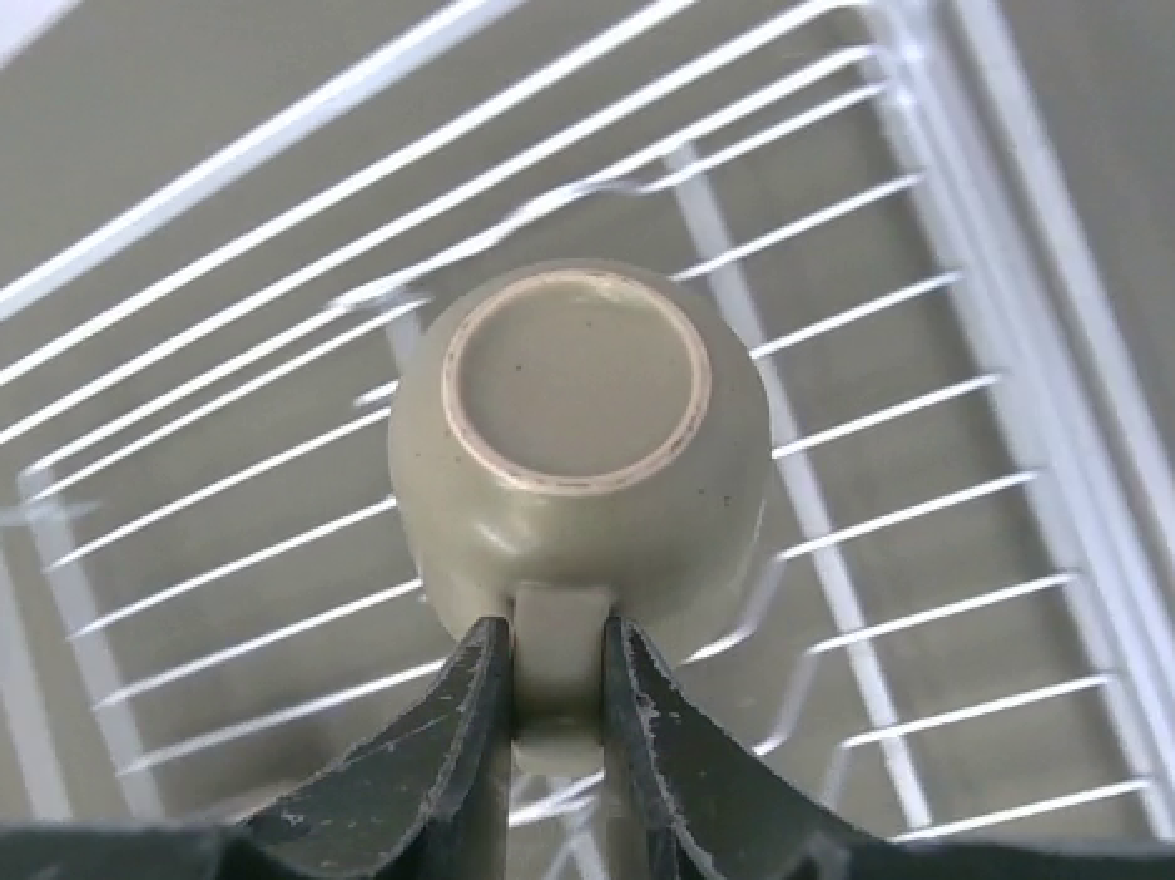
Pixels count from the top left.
versus the dish rack located at (116, 522), the beige-olive handled mug in camera depth: closer
To place the beige-olive handled mug at the dish rack located at (116, 522), the robot would have to move it horizontally to the left in the image.
